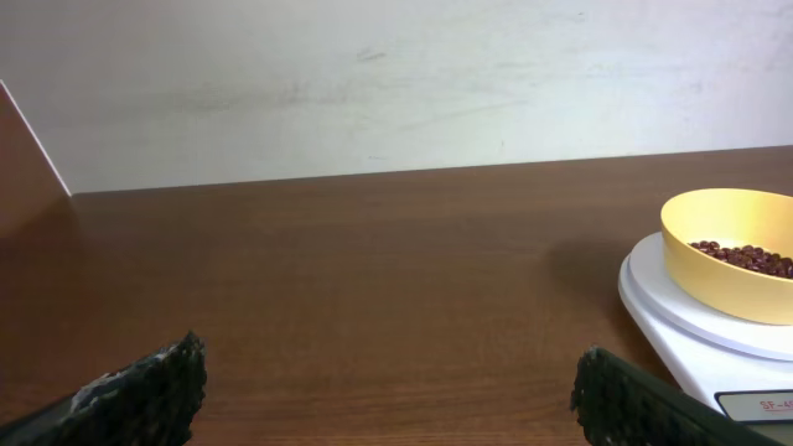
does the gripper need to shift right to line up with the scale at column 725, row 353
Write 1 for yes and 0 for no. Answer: 1
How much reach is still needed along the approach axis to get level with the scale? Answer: 12.6 cm
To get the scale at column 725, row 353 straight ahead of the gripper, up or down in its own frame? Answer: Down
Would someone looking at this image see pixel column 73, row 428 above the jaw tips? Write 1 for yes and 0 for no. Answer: 0
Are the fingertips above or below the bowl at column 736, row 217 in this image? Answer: Below
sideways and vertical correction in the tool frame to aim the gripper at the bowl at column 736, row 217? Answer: Right 27.5 cm, then down 6.4 cm
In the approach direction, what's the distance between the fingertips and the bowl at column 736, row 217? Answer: 22.1 cm
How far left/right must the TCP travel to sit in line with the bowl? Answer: Right 27.5 cm
